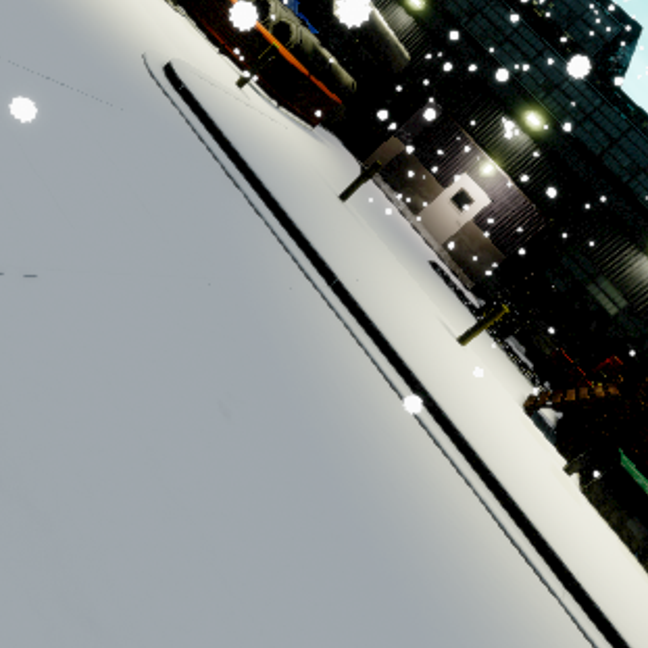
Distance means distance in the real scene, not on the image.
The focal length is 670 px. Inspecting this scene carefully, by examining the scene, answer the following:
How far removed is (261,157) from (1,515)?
29.9 feet

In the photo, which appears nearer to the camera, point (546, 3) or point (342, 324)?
point (342, 324)

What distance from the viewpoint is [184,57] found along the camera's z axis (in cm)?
1353

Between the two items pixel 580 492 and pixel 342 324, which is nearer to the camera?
pixel 342 324

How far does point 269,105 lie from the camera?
17287 millimetres

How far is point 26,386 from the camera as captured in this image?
385cm

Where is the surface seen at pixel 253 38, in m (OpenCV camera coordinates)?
(-1.84, -7.45, 16.56)

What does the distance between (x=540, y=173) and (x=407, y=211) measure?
4900 millimetres

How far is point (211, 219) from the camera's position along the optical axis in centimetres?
814

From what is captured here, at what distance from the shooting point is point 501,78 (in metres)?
8.92

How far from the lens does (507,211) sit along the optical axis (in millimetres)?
24324

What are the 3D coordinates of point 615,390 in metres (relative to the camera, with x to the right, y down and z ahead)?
(6.19, 1.33, 14.64)

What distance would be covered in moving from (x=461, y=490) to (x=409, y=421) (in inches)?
40.7

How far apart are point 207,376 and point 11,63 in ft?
13.2

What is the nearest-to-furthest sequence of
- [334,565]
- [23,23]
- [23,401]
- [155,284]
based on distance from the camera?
[23,401]
[334,565]
[155,284]
[23,23]

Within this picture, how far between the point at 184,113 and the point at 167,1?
24.4ft

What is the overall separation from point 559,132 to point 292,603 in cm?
2064

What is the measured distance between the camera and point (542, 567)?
29.0ft

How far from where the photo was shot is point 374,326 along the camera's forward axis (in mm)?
9736

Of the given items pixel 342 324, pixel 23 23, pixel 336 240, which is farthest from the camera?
pixel 336 240

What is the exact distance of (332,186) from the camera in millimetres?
15091

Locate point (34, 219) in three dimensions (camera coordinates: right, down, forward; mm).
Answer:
(-2254, -828, 5048)

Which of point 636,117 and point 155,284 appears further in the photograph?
point 636,117
